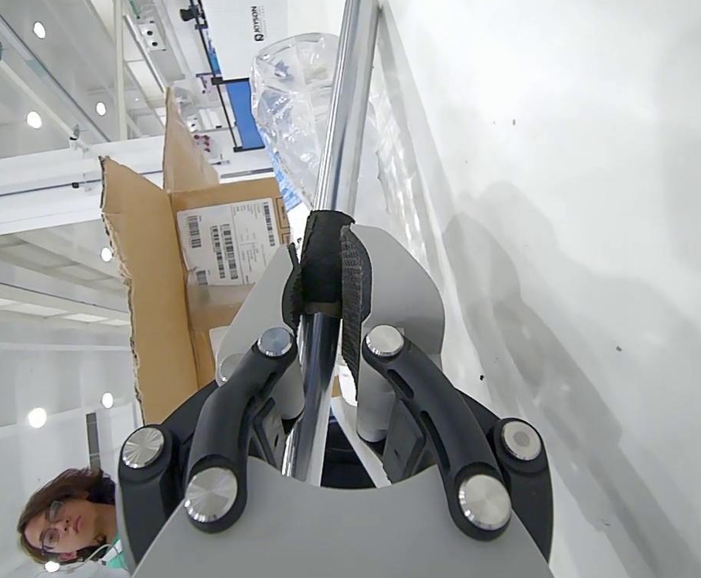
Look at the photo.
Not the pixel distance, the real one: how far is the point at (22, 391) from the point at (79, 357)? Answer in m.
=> Around 0.99 metres
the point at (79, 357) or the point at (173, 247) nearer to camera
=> The point at (173, 247)
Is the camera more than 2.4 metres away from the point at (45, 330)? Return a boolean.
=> True
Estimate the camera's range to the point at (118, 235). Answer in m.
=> Around 0.27 metres
